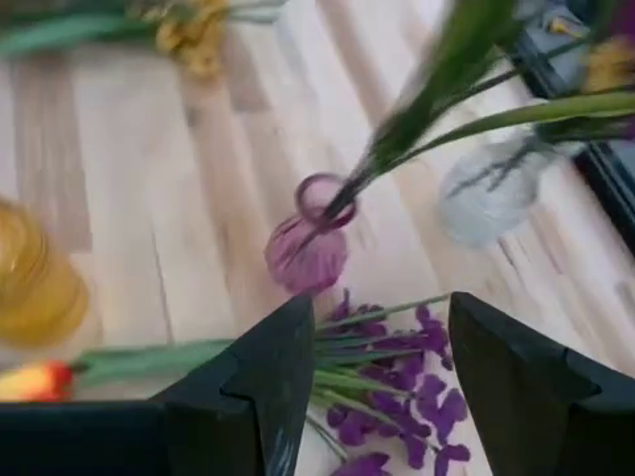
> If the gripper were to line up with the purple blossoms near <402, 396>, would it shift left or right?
Right.
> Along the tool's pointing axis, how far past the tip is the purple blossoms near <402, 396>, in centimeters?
15.9 centimetres.
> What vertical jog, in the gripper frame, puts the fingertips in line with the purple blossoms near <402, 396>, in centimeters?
16.1 centimetres down.
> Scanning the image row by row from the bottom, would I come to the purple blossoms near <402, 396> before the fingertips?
Yes.
